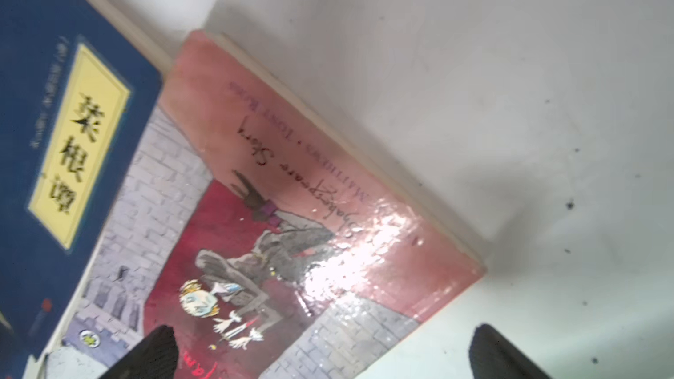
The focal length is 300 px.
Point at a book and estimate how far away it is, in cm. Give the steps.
Pixel: (270, 249)
Edge pixels: (127, 173), (356, 374)
Span in the image = √((356 - 127)² + (374 - 173)²) = 305 px
Physical span ≈ 13.5 cm
Distance = focal length · physical span / span in the image = 300 · 13.5 / 305 = 13.3 cm
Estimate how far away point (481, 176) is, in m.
0.101
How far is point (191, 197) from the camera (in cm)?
13.1
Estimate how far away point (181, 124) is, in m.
0.118
